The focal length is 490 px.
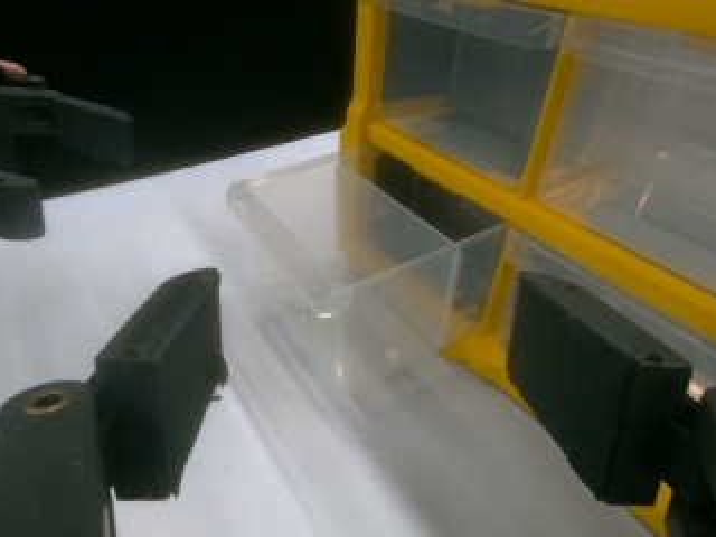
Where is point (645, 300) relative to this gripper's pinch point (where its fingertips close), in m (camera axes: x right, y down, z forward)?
(0.118, 0.007, 0.097)

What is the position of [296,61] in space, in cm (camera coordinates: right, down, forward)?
(-7.2, -24.2, 56.2)

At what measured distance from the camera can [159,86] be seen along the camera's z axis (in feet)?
1.636

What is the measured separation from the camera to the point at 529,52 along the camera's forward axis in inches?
9.19

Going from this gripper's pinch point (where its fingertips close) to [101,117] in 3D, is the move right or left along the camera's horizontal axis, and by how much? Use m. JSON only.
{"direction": "left", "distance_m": 0.127}

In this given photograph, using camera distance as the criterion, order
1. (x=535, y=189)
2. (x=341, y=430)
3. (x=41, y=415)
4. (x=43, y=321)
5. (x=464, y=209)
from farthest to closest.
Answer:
1. (x=43, y=321)
2. (x=464, y=209)
3. (x=341, y=430)
4. (x=535, y=189)
5. (x=41, y=415)

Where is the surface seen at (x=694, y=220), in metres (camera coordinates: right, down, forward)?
(0.128, -0.018, 0.195)

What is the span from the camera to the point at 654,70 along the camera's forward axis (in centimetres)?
17.3

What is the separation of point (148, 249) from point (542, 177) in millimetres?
313

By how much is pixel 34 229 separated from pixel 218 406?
0.490ft

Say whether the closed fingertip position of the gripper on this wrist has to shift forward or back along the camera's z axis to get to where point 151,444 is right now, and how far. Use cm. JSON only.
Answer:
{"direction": "back", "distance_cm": 4.9}

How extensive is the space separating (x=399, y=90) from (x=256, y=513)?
25.0 cm

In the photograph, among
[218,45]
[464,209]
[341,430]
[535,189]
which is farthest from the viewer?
[218,45]

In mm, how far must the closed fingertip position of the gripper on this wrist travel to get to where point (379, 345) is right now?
145

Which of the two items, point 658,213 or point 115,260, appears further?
point 115,260

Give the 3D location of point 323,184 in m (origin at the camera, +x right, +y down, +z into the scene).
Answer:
(-0.023, -0.056, 0.321)

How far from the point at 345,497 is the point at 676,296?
0.172 meters

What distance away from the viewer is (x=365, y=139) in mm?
325

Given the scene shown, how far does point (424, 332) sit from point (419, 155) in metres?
0.104

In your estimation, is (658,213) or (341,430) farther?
(341,430)

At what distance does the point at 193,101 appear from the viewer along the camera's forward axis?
523 mm

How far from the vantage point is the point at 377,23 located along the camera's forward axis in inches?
11.18

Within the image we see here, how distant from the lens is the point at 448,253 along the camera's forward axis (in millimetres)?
239

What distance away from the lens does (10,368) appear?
0.966 feet

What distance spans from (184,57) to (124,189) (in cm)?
15.4

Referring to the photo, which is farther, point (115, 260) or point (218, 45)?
point (218, 45)

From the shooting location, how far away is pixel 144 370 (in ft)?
0.199
